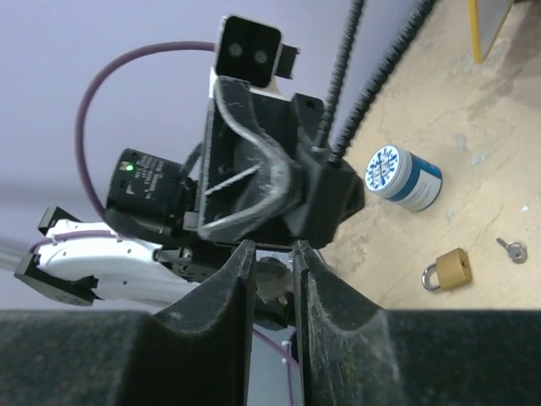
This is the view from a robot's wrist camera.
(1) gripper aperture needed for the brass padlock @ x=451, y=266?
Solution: 37 mm
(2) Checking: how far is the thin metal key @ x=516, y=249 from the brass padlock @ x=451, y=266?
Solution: 63 mm
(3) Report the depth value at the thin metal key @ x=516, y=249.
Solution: 335 mm
